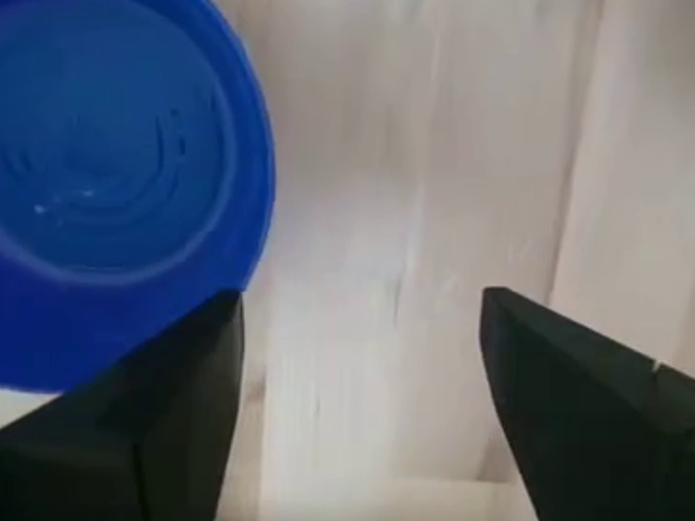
**Is there a dark blue bowl in view? Write 1 for yes and 0 for no.**
1

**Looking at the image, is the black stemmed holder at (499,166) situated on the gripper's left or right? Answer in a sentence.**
I can't find the black stemmed holder in this picture.

